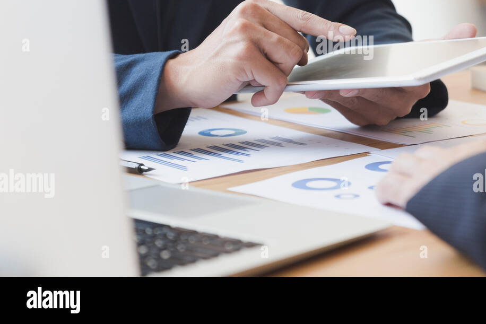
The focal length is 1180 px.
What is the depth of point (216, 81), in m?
0.887
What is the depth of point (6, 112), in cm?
59.9
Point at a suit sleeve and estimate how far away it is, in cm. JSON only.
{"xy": [145, 102], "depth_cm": 89.4}
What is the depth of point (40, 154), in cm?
60.1
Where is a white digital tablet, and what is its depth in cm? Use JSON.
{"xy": [397, 63], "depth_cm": 89.0}
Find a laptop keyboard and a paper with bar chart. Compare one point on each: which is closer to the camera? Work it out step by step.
Laptop keyboard: pixel (179, 246), depth: about 67.2 cm
Paper with bar chart: pixel (402, 127), depth: about 98.9 cm
Depths: 67.2 < 98.9
Closer: laptop keyboard
